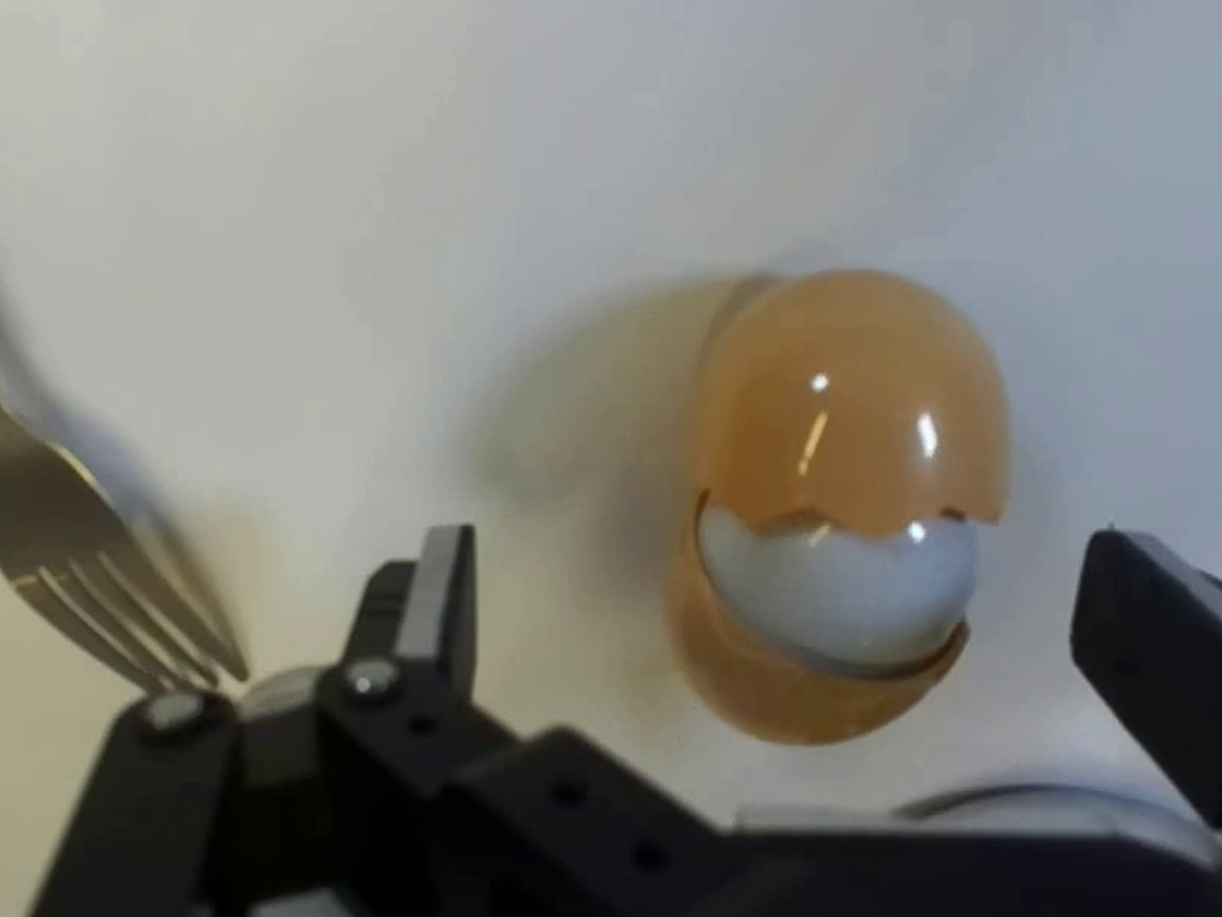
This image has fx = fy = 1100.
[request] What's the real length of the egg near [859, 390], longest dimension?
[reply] I'd guess 0.067 meters.
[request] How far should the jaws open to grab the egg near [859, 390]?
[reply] 0.035 meters or so.
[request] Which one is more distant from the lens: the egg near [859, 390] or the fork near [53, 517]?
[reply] That's the fork.
